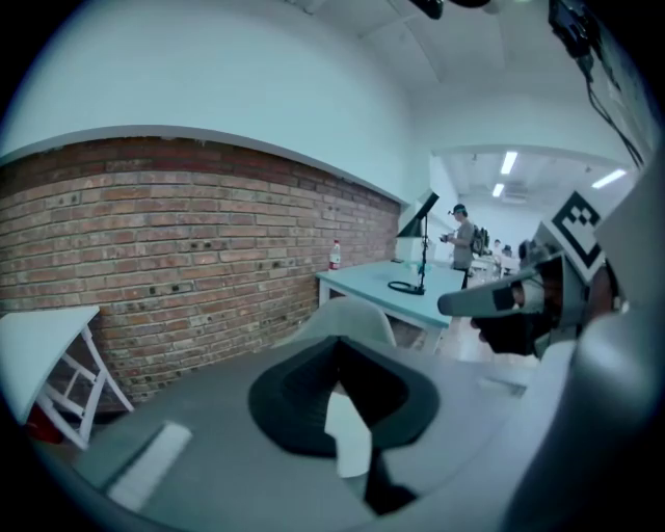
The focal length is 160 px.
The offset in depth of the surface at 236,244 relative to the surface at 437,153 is -0.832 m.
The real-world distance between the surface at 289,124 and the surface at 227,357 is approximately 1.268 m.
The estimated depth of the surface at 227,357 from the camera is 0.693 m.
